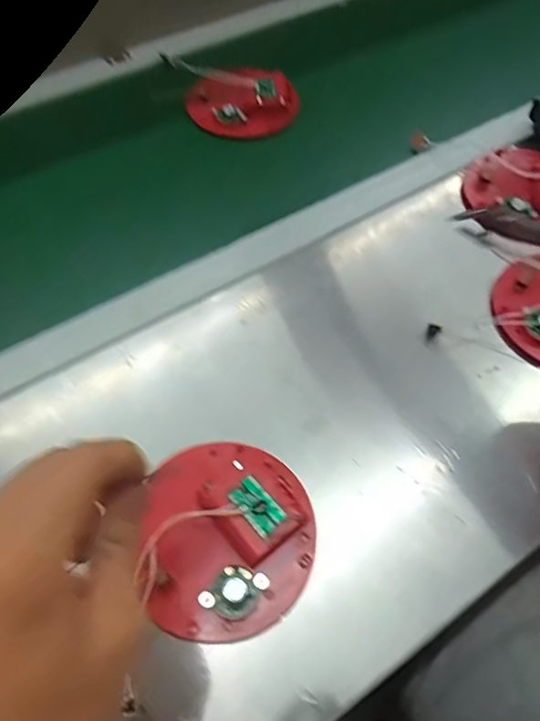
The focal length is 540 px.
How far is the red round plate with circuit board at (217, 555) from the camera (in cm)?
34.1
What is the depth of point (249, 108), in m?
0.595
